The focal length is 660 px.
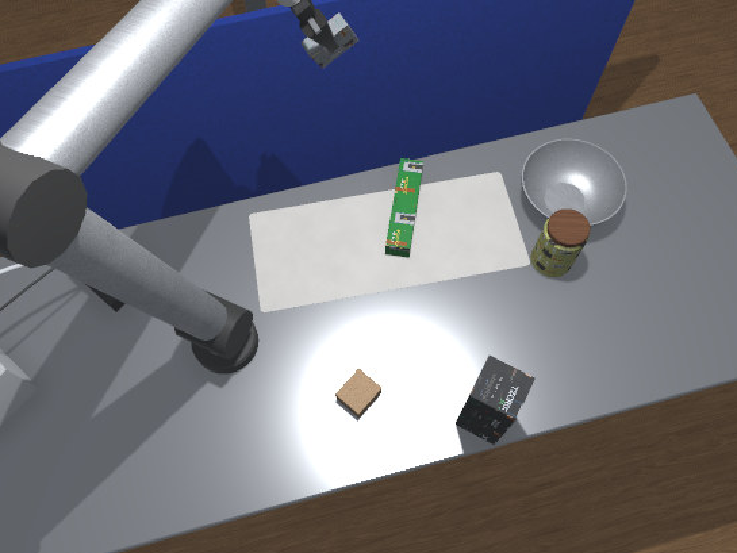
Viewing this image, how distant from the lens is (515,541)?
1886 mm

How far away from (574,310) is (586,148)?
0.331m

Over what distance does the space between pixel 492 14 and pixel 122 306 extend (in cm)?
102.8

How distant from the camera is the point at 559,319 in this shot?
4.005 ft

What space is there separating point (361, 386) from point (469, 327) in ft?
0.762

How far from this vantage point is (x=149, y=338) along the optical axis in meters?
1.214

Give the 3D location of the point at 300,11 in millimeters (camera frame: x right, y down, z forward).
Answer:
(-97, -381, 934)

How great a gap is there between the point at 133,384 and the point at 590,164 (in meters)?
0.973

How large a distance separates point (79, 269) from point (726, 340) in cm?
109.1

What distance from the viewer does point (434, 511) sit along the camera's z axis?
6.301 ft

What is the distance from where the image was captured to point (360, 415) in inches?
44.91

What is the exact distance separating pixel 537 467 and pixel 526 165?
3.452 feet

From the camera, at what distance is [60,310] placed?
4.065ft

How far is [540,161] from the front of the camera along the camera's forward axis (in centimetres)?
132.1

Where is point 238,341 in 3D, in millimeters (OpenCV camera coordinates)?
(-220, 110, 1114)

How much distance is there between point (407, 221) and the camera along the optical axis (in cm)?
126.6

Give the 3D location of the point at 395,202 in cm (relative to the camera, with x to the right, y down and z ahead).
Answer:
(5.3, -14.6, 128.4)

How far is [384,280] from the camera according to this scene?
1.257 meters
